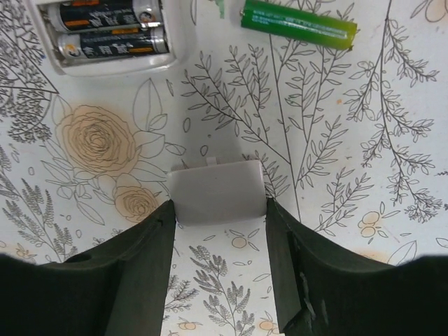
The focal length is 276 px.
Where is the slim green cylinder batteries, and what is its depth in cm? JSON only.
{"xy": [298, 23], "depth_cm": 10.0}
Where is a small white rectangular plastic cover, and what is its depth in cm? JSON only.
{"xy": [218, 187], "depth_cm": 14.1}
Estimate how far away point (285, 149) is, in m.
0.136
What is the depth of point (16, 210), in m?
0.166
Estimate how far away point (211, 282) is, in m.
0.189
